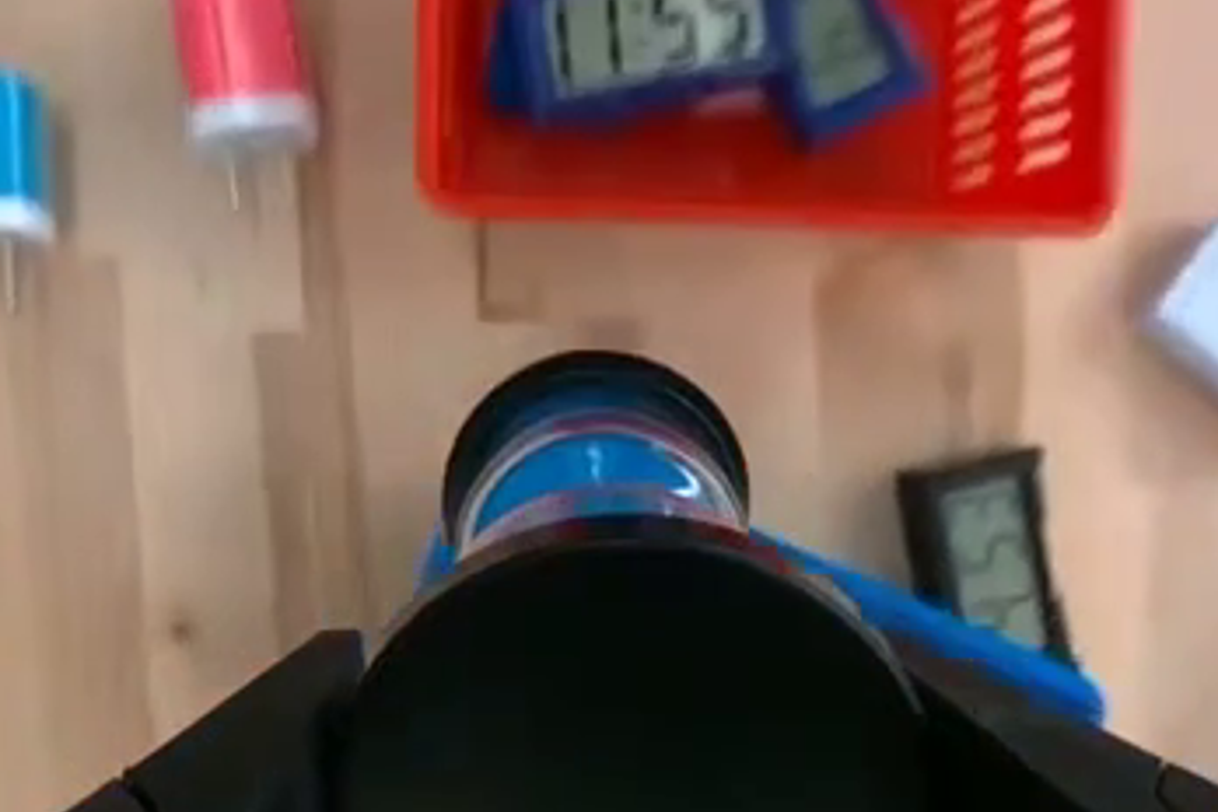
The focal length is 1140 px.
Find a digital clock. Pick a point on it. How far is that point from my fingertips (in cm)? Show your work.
Where the fingertips would meet: pixel (629, 690), depth: about 10.9 cm
Digital clock: pixel (988, 547), depth: about 29.6 cm
Ahead = object depth - fingertip depth = 29.6 - 10.9 = 18.7 cm
Right of the fingertips: about 11.2 cm
Down from the fingertips: about -0.5 cm
Total distance = sqrt(ahead^2 + right^2 + down^2) = sqrt(18.7^2 + 11.2^2 + (-0.5)^2) = 21.8 cm
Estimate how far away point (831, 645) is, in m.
0.080
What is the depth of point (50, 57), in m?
0.276
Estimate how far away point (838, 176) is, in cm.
29.2
